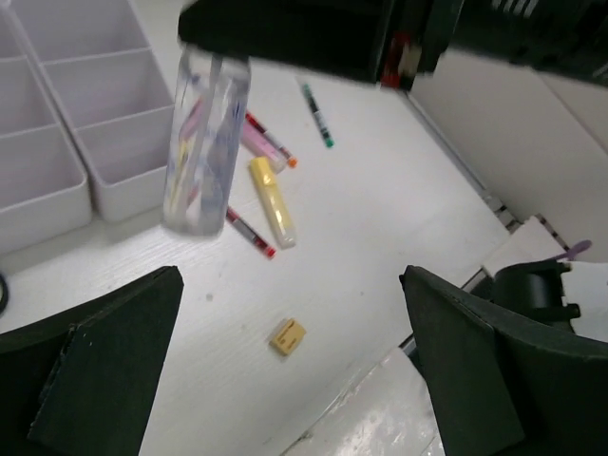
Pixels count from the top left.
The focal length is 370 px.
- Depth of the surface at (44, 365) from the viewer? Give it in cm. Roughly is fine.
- 7 cm
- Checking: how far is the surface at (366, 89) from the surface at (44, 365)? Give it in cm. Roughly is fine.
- 64 cm
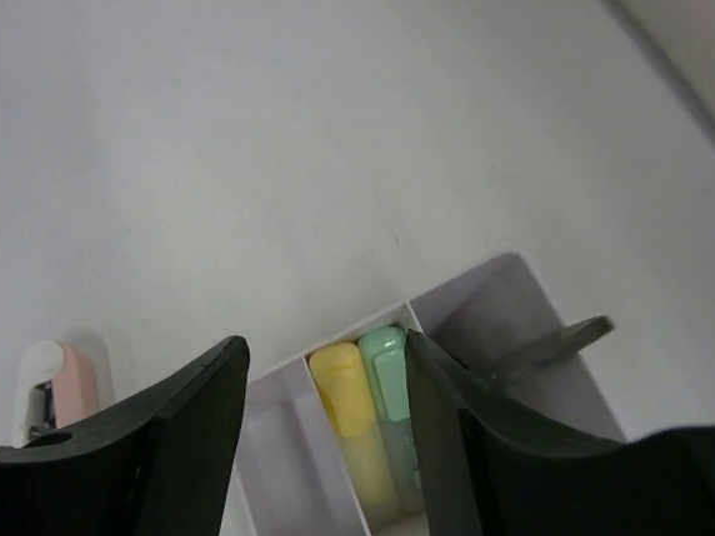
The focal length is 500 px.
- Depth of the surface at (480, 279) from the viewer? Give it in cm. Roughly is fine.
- 22 cm
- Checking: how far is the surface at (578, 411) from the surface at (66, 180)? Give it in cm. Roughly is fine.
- 37 cm
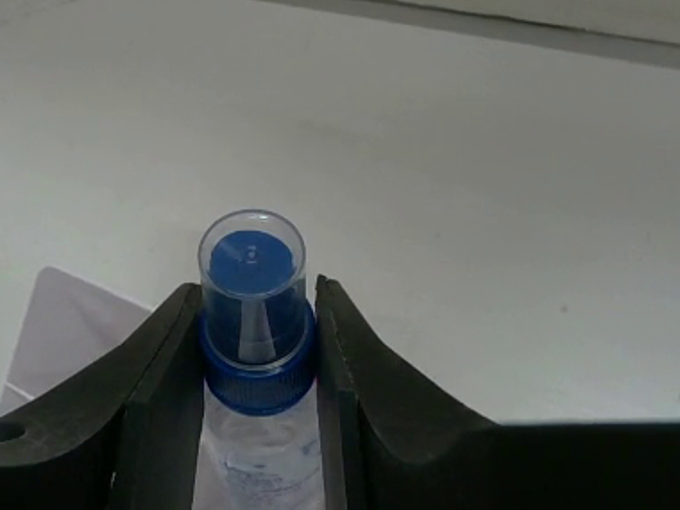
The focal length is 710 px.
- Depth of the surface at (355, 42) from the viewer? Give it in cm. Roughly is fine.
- 47 cm
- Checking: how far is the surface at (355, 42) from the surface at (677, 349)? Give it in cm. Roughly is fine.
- 27 cm
